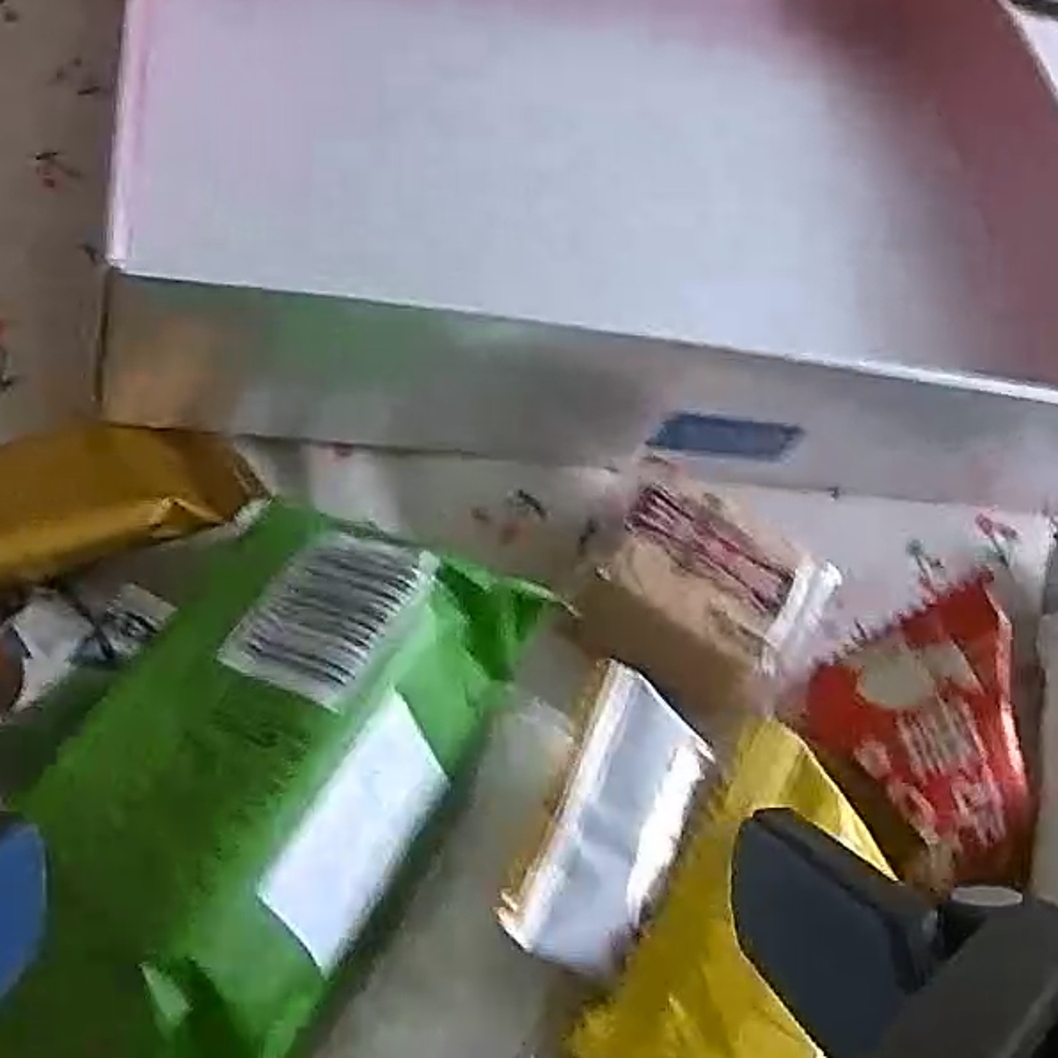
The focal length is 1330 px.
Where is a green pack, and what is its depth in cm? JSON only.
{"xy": [263, 842], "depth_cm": 17.1}
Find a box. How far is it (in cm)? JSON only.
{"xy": [576, 150], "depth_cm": 32.2}
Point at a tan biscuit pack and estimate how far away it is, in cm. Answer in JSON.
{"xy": [700, 588], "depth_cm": 23.4}
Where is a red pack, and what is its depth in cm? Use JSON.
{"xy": [922, 737], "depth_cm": 21.8}
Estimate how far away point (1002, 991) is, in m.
0.081
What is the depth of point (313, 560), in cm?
20.2
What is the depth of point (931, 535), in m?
0.280
